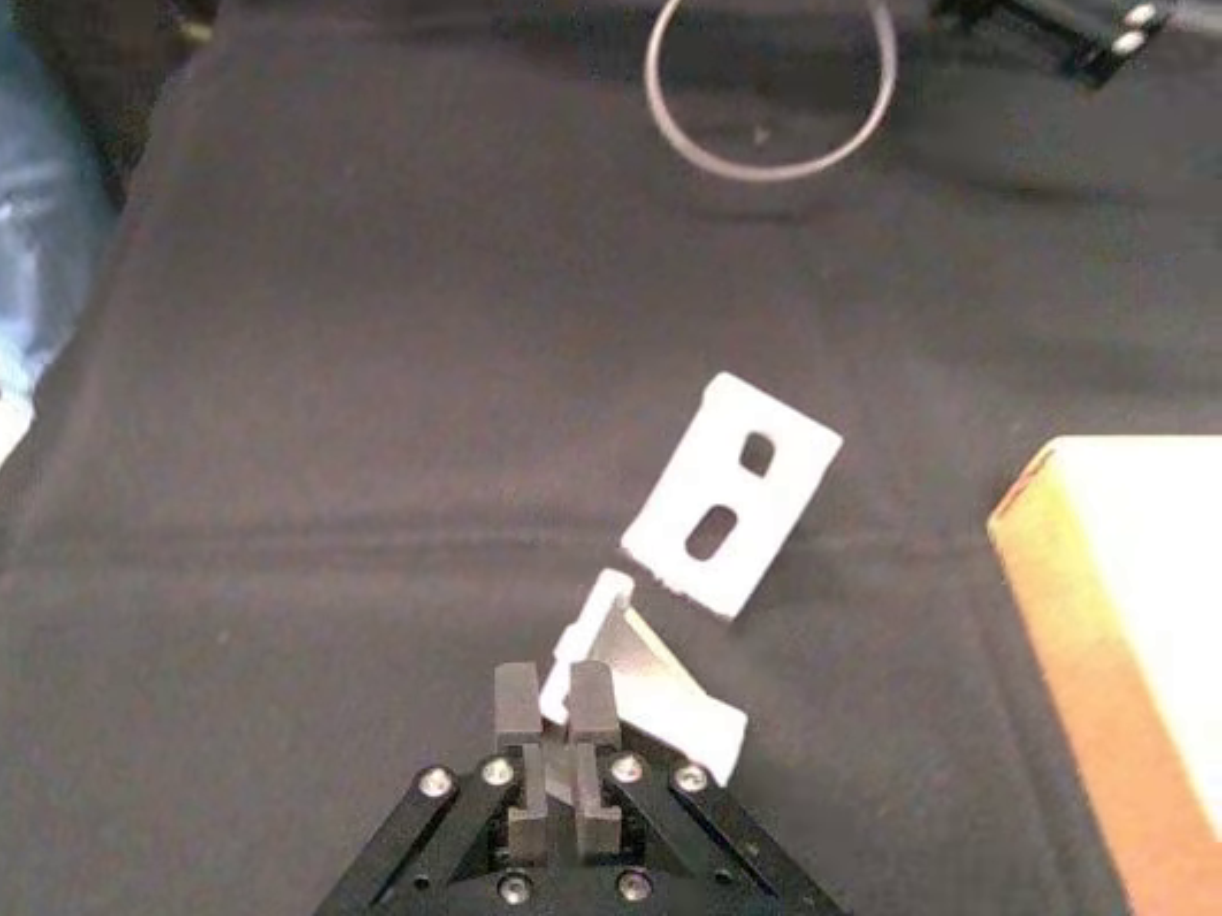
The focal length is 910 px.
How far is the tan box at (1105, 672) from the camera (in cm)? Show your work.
Real size ~ 9.2 cm
Endpoints: (1105, 438), (1105, 838)
Size in pixels = 838 - 438 = 400 px
Distance = focal length * real size / size in pixels = 910 * 9.2 / 400 = 20.9 cm
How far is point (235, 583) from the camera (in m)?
0.245
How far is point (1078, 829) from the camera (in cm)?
20.4
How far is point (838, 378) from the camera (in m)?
0.287
